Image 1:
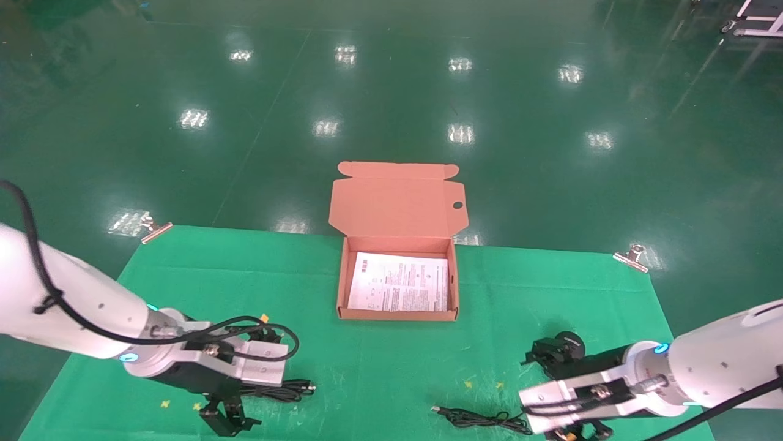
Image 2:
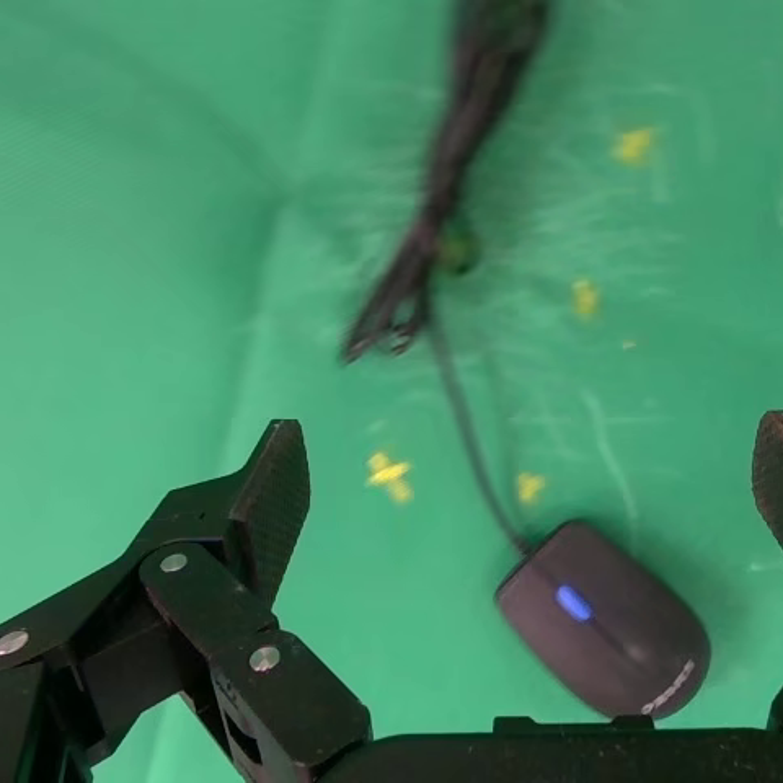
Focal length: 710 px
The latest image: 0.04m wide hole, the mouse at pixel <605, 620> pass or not No.
